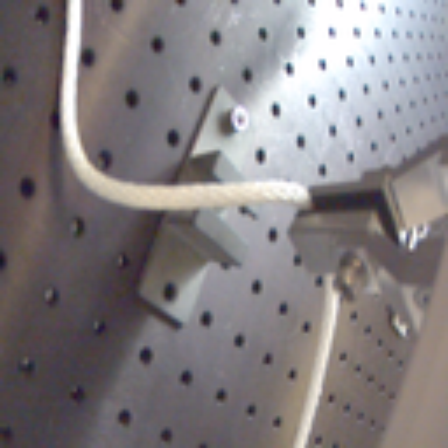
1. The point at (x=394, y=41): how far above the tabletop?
0.000m.
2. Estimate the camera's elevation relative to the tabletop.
0.153m.
